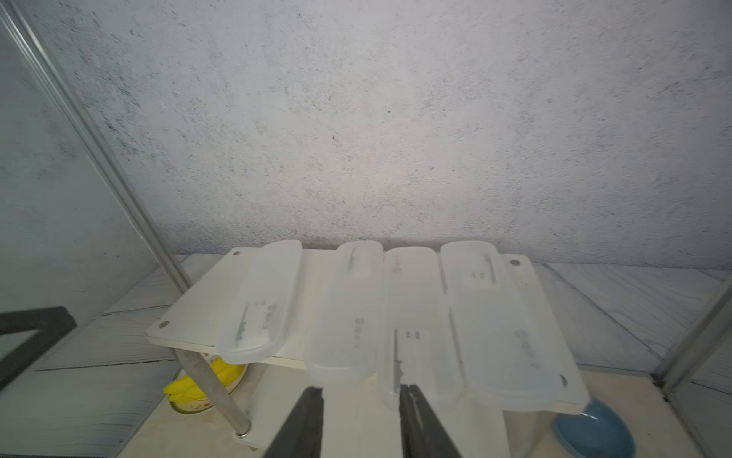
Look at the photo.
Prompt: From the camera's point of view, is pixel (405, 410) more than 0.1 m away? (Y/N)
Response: N

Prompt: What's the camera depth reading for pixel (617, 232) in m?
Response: Pixel (617, 232) has a depth from the camera of 0.418 m.

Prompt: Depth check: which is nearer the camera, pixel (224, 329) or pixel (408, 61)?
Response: Of pixel (224, 329) and pixel (408, 61), the one in front from the camera's view is pixel (224, 329).

